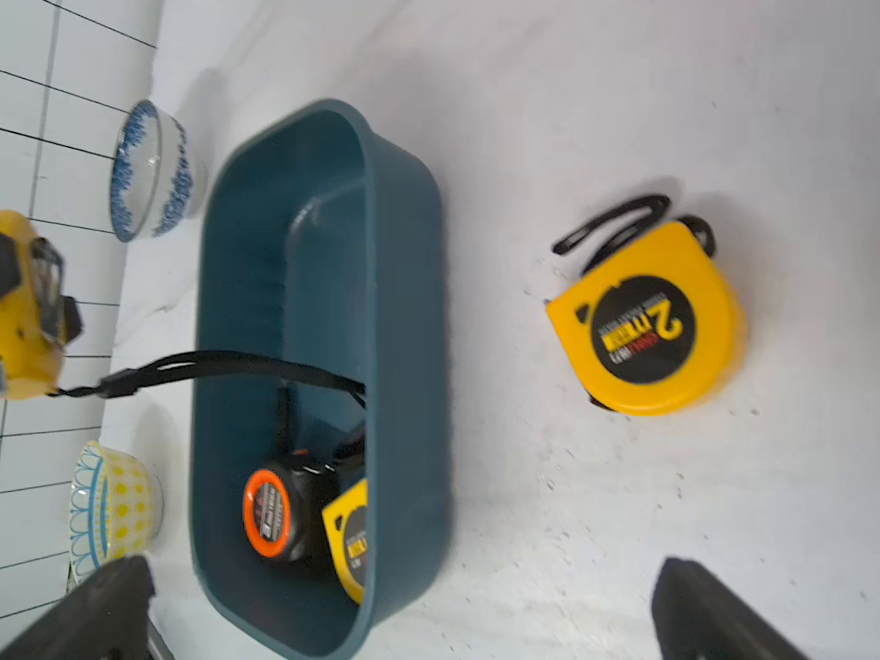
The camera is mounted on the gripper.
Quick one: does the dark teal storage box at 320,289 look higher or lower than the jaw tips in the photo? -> higher
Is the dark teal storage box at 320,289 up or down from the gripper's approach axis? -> down
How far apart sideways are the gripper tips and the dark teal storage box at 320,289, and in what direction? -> 2.3 in to the left
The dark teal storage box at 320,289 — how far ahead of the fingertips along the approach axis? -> around 9.9 in
